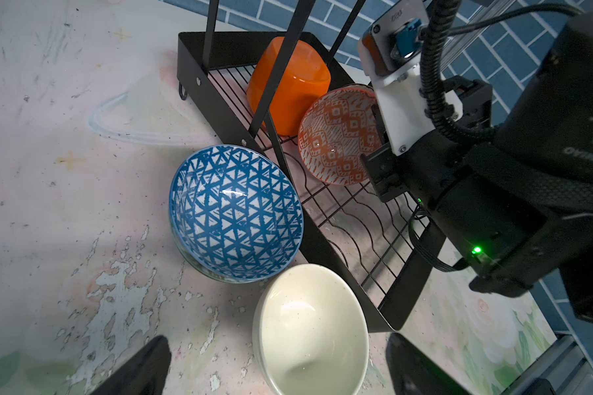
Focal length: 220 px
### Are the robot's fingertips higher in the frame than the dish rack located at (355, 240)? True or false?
False.

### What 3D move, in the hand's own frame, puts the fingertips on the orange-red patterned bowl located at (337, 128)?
You'd move 8.9 centimetres right, 5.2 centimetres up and 25.8 centimetres forward.

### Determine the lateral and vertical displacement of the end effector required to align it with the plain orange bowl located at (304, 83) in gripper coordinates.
The alignment correction needed for the plain orange bowl located at (304, 83) in the gripper's frame is 4.1 centimetres right and 10.3 centimetres up.

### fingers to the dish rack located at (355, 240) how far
Close to 27.7 centimetres.

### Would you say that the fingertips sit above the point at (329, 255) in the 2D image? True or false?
False.

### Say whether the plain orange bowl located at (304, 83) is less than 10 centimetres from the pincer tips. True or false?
false

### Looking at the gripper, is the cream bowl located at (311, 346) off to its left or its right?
My answer: right.

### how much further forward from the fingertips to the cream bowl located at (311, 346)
9.6 centimetres forward.

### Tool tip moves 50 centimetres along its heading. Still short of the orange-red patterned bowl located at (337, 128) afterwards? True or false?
false

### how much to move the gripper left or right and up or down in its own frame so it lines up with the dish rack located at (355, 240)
Aligning the claw with the dish rack located at (355, 240) in the end effector's frame takes 12.6 centimetres right and 9.7 centimetres down.

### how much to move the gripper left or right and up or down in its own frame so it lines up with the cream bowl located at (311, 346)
The in-plane displacement from the gripper axis to the cream bowl located at (311, 346) amounts to 4.2 centimetres right and 14.1 centimetres down.

